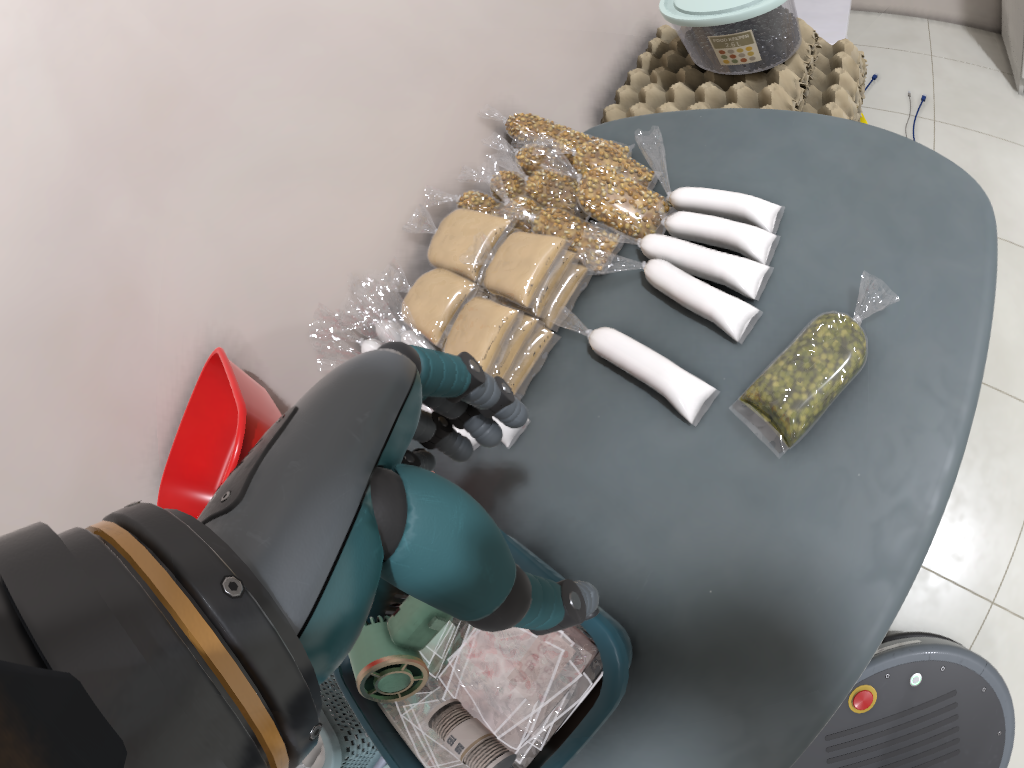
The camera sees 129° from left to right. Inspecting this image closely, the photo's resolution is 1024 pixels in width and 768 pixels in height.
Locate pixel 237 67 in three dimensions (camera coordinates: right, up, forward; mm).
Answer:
(-266, 306, 306)

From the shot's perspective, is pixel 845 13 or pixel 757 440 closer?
pixel 757 440

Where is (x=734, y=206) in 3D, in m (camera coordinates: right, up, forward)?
(0.199, 0.159, 0.351)

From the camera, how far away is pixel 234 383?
289 millimetres

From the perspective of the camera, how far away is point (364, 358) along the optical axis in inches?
4.92

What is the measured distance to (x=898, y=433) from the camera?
232 millimetres

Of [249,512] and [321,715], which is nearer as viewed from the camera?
[249,512]

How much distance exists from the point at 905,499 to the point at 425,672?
0.370 meters

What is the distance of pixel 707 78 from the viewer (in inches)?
20.57

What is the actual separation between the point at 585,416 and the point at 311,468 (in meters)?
0.329

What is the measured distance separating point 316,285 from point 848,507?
52.6 cm

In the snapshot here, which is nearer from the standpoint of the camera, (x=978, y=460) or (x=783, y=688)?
(x=783, y=688)

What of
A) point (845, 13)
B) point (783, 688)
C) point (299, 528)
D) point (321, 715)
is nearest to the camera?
point (299, 528)

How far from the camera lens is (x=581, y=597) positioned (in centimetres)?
14.6

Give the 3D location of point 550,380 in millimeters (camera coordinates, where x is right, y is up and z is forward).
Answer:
(37, 3, 433)

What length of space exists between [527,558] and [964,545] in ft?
3.021

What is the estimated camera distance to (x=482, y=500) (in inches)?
16.89

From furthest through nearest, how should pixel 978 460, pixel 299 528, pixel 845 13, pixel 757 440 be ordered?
pixel 845 13
pixel 978 460
pixel 757 440
pixel 299 528

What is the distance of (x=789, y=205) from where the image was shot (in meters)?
0.339

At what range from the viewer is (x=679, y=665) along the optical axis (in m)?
0.267

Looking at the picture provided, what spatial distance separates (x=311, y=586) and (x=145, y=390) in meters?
0.447

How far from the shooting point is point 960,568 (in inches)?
20.01

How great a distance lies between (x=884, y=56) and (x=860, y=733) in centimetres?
189.6
